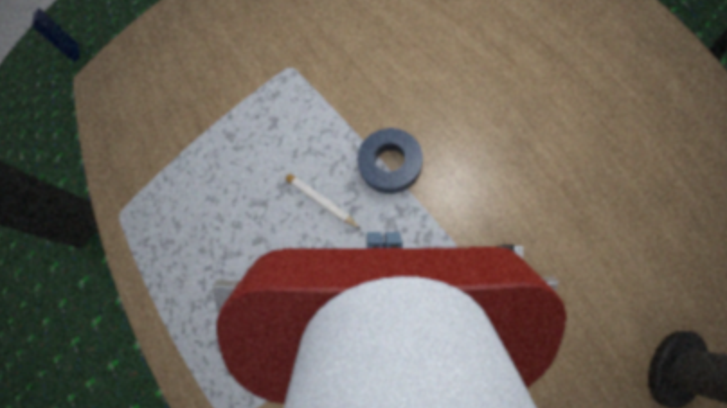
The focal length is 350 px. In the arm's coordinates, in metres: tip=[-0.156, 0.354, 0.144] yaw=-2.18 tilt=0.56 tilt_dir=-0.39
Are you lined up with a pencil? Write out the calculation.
Pencil: at (321, 200)
Going straight down, the gripper lands at: (397, 277)
Gap right in the image ≈ -0.077 m
Gap up in the image ≈ 0.079 m
Image right, in the arm's axes = (cos(yaw), sin(yaw)) = (cos(-2.18), sin(-2.18)) = (-0.572, -0.820)
Image up, in the arm's axes = (-sin(yaw), cos(yaw)) = (0.820, -0.572)
Move = gap right * image right + gap up * image up = -0.077 * (-0.572, -0.820) + 0.079 * (0.820, -0.572) = (0.109, 0.018) m
New position = tip + move = (-0.156, 0.354) + (0.109, 0.018) = (-0.047, 0.372) m
Length of the move = sqrt(0.109^2 + 0.018^2) = 0.110 m
Lined up (within 0.02 m)? 0.110 >= 0.02, so no
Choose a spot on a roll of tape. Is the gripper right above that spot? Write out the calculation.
Roll of tape: at (389, 144)
Going straight down, the gripper lands at: (397, 277)
Gap right in the image ≈ -0.005 m
Gap up in the image ≈ 0.136 m
Image right, in the arm's axes = (cos(yaw), sin(yaw)) = (cos(-2.18), sin(-2.18)) = (-0.572, -0.820)
Image up, in the arm's axes = (-sin(yaw), cos(yaw)) = (0.820, -0.572)
Move = gap right * image right + gap up * image up = -0.005 * (-0.572, -0.820) + 0.136 * (0.820, -0.572) = (0.114, -0.074) m
New position = tip + move = (-0.156, 0.354) + (0.114, -0.074) = (-0.042, 0.280) m
Length of the move = sqrt(0.114^2 + (-0.074)^2) = 0.136 m
Lined up (within 0.02 m)? 0.136 >= 0.02, so no
